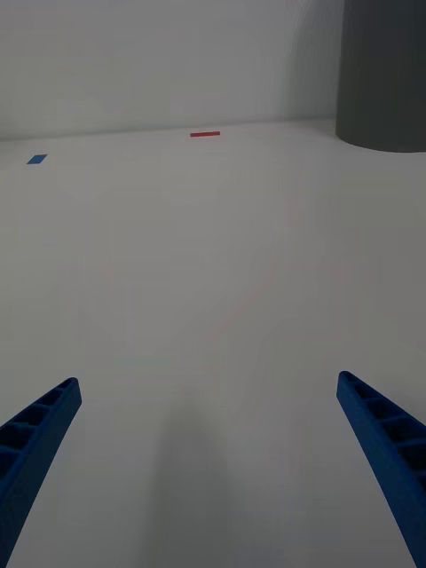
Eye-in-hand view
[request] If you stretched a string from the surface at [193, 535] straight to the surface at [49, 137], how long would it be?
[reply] ~60.3 cm.
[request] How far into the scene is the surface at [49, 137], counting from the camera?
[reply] ~56.4 cm.
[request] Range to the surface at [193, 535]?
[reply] ~14.3 cm.
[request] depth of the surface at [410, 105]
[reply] ~40.1 cm.
